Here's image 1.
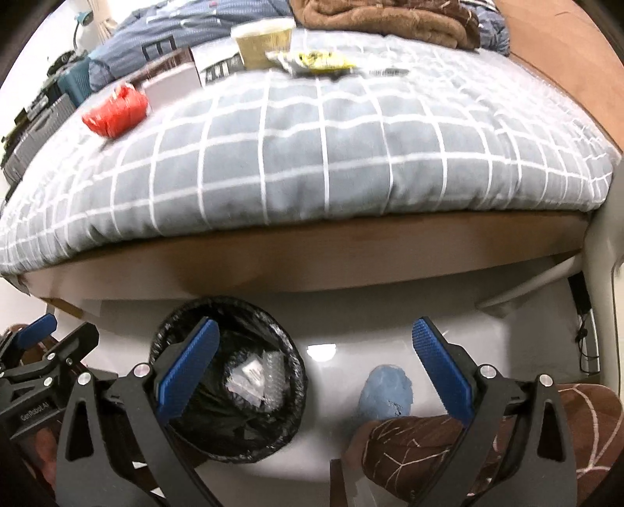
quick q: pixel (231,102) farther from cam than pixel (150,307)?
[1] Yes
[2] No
[2] No
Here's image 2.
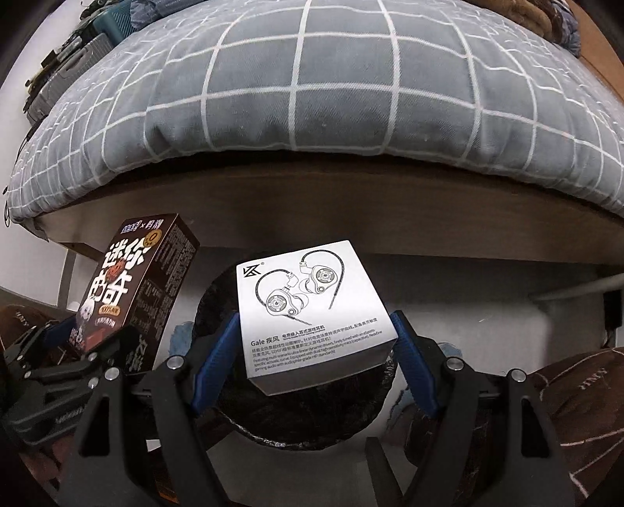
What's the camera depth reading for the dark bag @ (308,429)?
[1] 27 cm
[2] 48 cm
[1] 27 cm
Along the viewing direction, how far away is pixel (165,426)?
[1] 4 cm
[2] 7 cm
[1] 4 cm
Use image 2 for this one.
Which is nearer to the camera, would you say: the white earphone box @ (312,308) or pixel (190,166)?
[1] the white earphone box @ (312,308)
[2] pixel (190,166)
[1] the white earphone box @ (312,308)
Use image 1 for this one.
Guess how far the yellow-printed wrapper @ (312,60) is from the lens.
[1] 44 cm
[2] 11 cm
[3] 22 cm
[3] 22 cm
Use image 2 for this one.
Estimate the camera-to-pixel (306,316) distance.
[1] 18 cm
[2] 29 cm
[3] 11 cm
[3] 11 cm
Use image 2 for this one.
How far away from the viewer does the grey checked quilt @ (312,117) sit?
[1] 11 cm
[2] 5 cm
[1] 11 cm
